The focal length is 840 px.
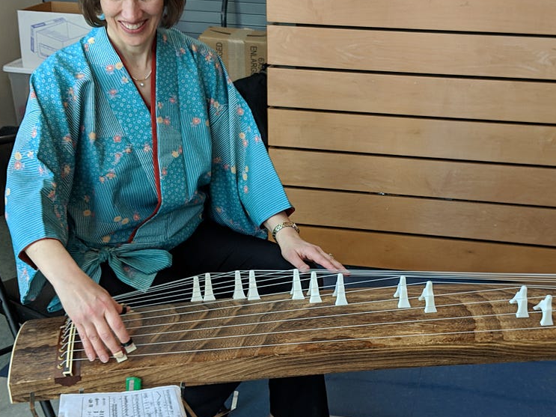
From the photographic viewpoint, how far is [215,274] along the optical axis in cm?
164

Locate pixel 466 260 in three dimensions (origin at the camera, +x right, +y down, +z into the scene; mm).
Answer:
(655, 182, 2867)

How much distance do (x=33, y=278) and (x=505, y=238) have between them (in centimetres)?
170

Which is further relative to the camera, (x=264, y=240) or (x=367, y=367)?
(x=264, y=240)

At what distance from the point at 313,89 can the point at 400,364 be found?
1.52 metres

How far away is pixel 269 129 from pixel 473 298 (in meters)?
1.47

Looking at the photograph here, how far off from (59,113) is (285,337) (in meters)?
0.65

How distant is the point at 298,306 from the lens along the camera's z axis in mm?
1526

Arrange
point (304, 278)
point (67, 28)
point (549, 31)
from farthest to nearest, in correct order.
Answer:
1. point (67, 28)
2. point (549, 31)
3. point (304, 278)

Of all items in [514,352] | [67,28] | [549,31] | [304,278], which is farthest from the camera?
[67,28]

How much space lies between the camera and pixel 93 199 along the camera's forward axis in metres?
1.77

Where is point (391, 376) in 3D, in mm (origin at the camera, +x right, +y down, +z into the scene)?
(316, 464, 2315)

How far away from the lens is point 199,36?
389cm

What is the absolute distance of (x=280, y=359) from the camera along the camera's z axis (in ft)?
4.50

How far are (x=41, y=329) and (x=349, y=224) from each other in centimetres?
162

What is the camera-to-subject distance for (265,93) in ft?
9.61

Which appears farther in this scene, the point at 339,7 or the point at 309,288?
the point at 339,7

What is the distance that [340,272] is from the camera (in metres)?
1.62

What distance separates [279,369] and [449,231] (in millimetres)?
1595

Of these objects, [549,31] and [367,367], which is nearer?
[367,367]

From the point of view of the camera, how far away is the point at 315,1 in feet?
8.73

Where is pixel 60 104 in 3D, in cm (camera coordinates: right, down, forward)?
(-42, -20, 167)

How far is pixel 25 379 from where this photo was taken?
133 cm
